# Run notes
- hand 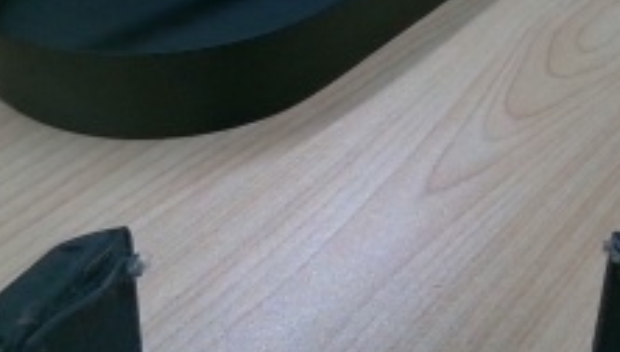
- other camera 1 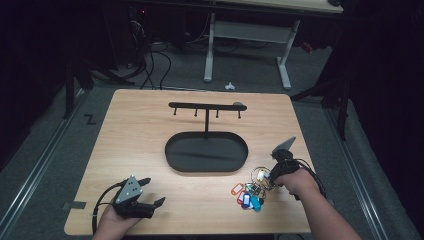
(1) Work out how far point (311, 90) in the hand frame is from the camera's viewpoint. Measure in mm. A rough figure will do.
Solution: 204
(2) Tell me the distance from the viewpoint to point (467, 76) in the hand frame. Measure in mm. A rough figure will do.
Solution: 215
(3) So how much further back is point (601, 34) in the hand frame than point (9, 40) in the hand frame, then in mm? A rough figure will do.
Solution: 58
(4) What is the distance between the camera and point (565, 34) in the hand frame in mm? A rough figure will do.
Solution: 234
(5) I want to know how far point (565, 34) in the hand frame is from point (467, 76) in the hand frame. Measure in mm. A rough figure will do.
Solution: 49
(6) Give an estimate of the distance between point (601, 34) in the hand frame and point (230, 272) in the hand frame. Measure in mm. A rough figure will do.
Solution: 171
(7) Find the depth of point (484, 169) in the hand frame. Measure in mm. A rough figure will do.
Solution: 182
